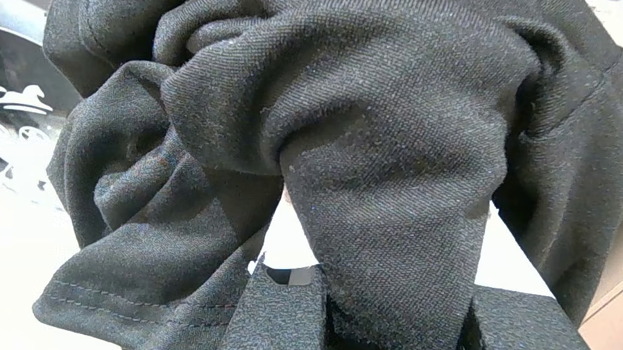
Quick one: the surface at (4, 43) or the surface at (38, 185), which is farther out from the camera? the surface at (38, 185)
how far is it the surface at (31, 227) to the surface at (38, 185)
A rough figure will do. 7 inches
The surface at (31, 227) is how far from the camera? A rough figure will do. 40 inches
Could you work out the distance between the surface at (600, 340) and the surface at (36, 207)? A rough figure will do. 49 inches
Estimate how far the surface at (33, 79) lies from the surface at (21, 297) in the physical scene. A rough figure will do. 29 inches
